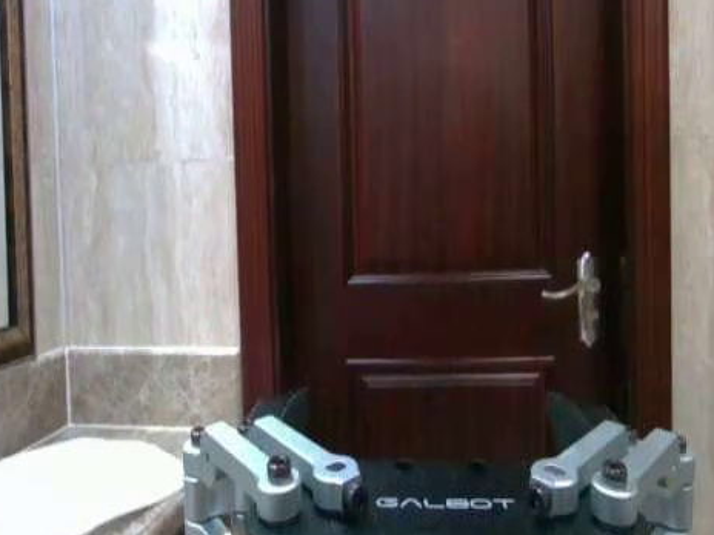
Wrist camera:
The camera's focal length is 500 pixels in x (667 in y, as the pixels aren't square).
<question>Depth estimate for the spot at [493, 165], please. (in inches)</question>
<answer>40.9 in</answer>
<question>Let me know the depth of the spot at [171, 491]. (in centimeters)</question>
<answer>82.1 cm</answer>
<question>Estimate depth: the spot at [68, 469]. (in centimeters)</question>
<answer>86.0 cm</answer>
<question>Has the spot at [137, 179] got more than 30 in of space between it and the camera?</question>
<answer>Yes</answer>
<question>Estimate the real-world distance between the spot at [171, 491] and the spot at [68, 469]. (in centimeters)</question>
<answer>17.9 cm</answer>
